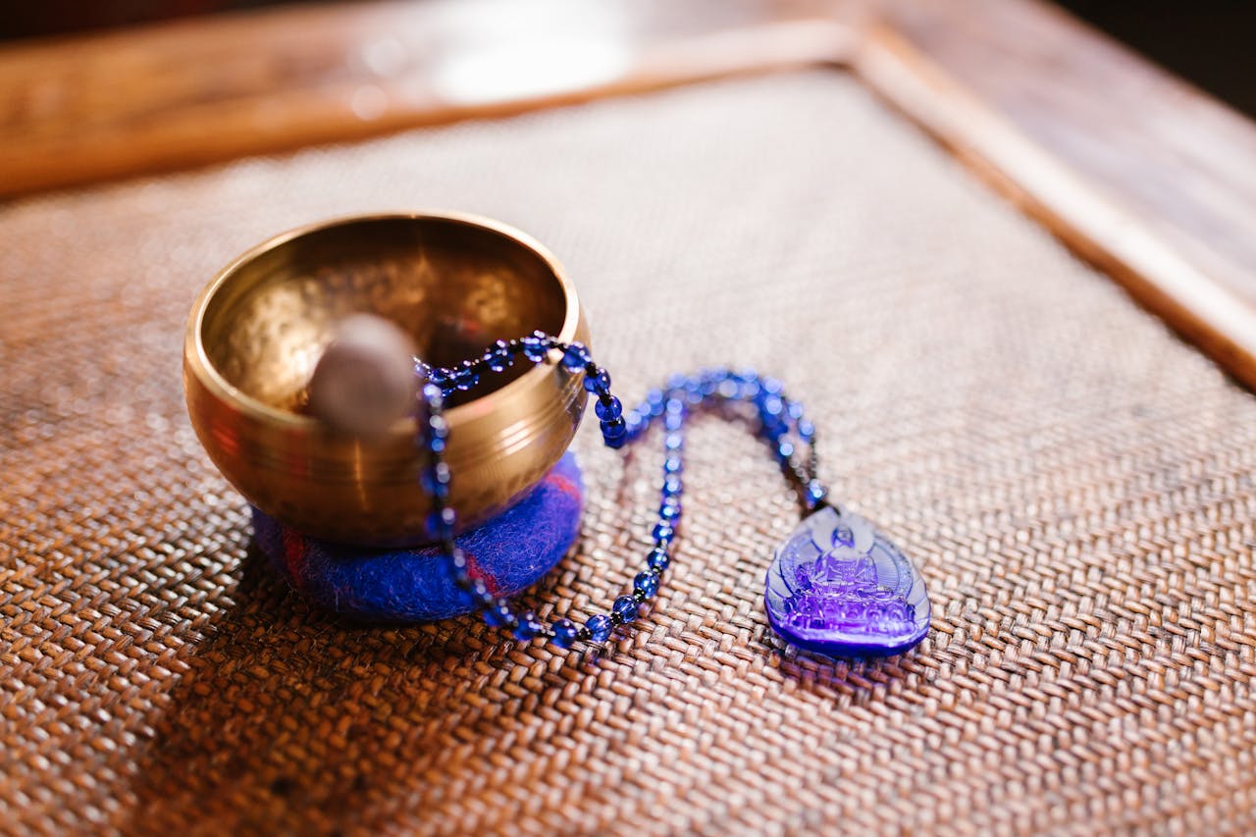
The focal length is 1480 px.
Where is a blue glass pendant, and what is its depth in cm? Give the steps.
Position in the image: (846, 590)
Edges: (776, 553), (927, 632)
Span in the image = √((927 - 776)² + (632 - 553)²) = 170 px
Physical span ≈ 4.8 cm
Distance = focal length × physical span / span in the image = 1480 × 4.8 / 170 = 41.8 cm
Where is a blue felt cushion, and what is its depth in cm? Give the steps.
Position in the image: (426, 567)
Edges: (292, 585), (579, 527)
Span in the image = √((579 - 292)² + (585 - 527)²) = 293 px
Physical span ≈ 8.2 cm
Distance = focal length × physical span / span in the image = 1480 × 8.2 / 293 = 41.4 cm
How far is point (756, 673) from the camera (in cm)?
41.0
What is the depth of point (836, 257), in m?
0.594
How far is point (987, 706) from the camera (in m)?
0.400
